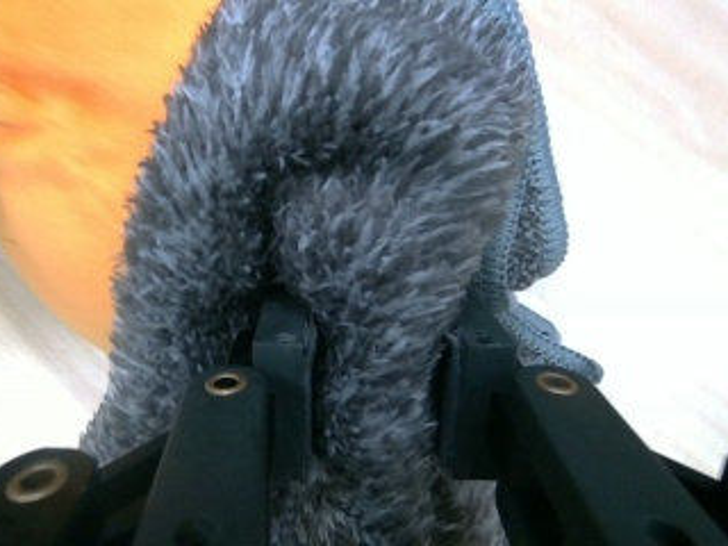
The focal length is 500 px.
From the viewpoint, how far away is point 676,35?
0.227m

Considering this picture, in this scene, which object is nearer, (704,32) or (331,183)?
(331,183)

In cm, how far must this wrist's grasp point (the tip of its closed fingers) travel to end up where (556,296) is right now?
10.5

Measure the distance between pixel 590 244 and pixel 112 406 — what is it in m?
0.175

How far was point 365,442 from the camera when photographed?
0.261 feet

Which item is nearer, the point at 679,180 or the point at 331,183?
the point at 331,183

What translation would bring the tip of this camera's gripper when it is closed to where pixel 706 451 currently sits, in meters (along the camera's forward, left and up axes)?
(0.066, -0.118, -0.053)

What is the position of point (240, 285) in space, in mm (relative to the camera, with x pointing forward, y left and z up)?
(83, 21, -2)

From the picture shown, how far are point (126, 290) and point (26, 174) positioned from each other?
54 millimetres

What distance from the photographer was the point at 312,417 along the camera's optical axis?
8.2 centimetres

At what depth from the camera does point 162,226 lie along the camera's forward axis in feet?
0.254

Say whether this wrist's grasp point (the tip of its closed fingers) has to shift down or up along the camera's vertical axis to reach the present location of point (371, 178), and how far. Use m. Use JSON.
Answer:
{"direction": "up", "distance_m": 0.023}

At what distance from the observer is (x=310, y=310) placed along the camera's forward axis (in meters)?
0.082

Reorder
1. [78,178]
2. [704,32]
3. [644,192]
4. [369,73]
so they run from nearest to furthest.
[369,73], [78,178], [644,192], [704,32]

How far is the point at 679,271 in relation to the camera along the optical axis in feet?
0.644

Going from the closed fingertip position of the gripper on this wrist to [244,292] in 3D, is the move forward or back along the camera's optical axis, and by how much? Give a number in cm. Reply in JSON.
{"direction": "back", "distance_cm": 2.8}

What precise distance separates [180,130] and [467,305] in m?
0.056

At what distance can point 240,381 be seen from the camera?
7.1cm

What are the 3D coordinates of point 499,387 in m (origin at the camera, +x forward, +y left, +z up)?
(0.077, -0.020, -0.017)

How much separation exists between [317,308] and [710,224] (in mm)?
189

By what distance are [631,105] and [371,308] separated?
0.192m

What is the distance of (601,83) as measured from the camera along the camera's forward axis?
0.217 metres

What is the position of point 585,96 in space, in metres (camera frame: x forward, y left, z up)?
(0.215, -0.092, 0.074)

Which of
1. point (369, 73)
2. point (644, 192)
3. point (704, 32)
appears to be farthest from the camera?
point (704, 32)

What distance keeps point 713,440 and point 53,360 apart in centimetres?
23.2

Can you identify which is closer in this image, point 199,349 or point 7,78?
point 199,349

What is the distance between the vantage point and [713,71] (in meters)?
0.223
